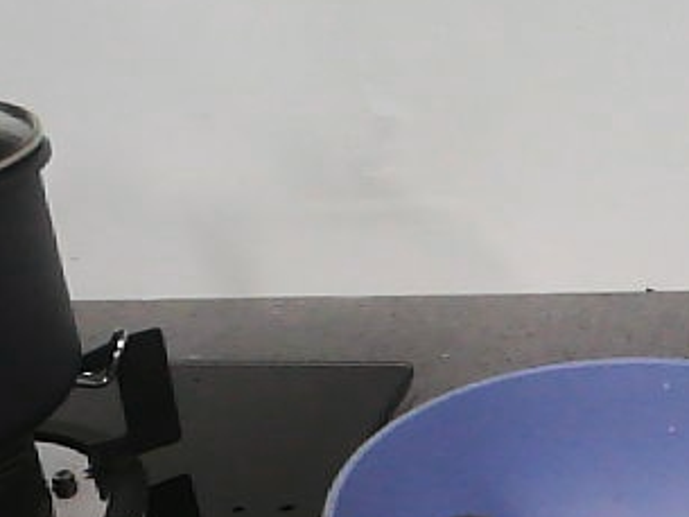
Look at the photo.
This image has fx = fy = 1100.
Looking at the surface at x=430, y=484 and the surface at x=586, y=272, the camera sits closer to the surface at x=430, y=484.
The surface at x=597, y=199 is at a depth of 0.58 m.
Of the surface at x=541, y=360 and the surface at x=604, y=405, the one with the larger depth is the surface at x=541, y=360.
